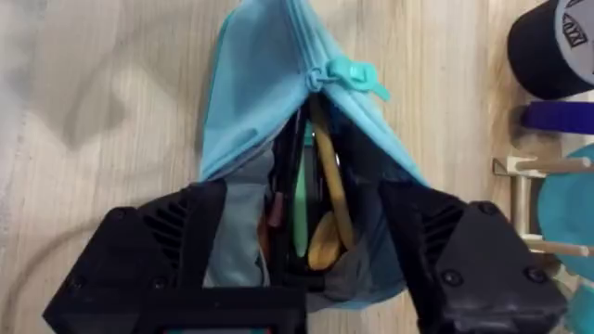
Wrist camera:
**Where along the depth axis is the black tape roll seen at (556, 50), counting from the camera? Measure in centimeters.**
28.9 cm

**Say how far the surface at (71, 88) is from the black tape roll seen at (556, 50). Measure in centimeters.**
38.2 cm

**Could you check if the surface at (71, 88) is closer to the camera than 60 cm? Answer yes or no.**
yes

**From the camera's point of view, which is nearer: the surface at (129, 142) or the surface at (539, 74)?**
the surface at (129, 142)

